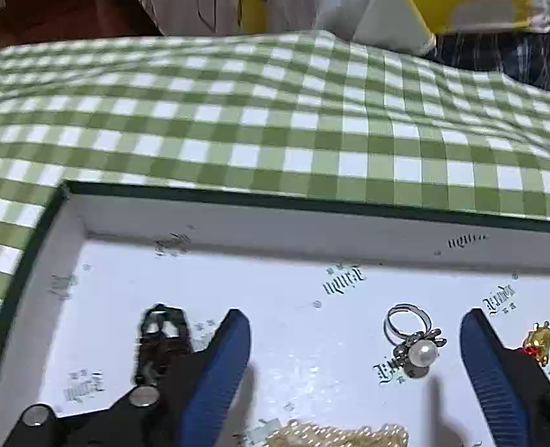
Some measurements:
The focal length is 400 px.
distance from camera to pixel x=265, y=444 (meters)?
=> Looks like 0.127 meters.
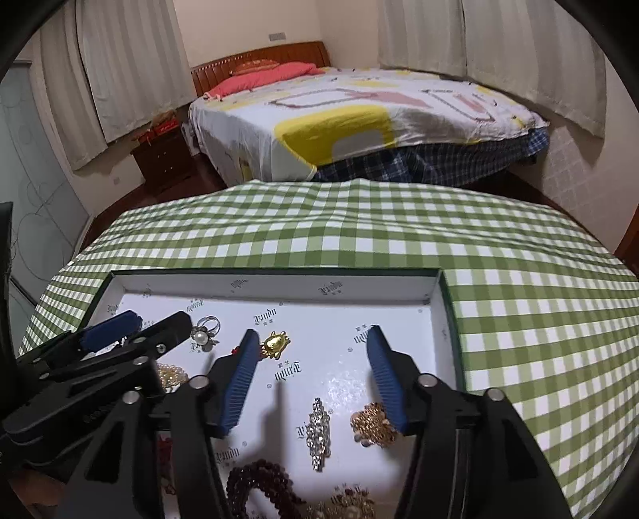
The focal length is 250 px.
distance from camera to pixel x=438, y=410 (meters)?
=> Looks like 0.060 meters.
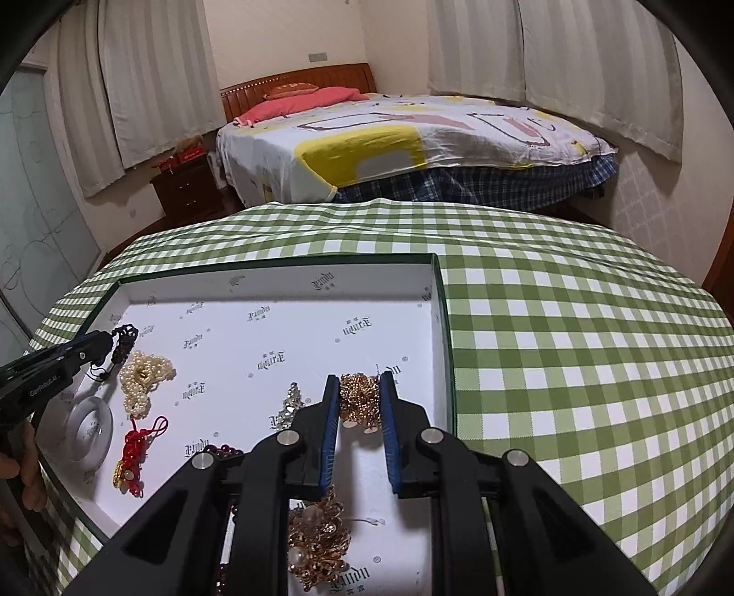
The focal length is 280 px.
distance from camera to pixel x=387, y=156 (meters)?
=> Looks like 0.402 meters.
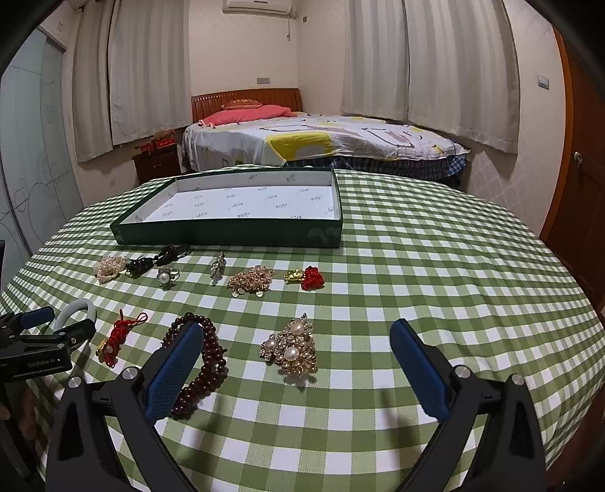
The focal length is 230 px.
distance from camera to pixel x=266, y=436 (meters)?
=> Looks like 0.104 meters.
